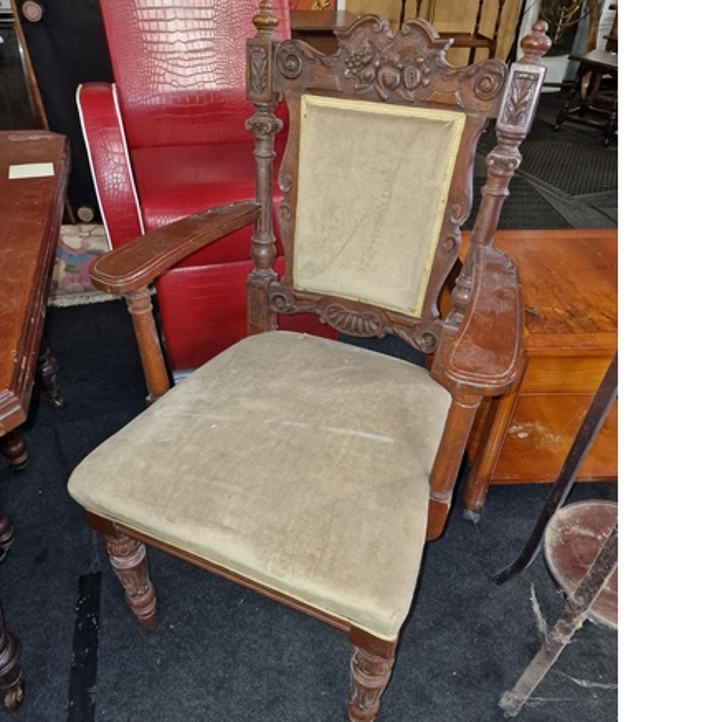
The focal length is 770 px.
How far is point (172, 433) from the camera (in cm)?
132.6
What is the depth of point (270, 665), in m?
1.592
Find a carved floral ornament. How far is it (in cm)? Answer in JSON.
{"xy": [397, 63], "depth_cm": 132.3}
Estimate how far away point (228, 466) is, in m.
1.271
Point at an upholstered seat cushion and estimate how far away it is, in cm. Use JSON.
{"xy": [286, 473], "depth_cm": 126.3}
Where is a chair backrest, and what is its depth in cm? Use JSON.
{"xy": [380, 174], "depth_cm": 140.5}
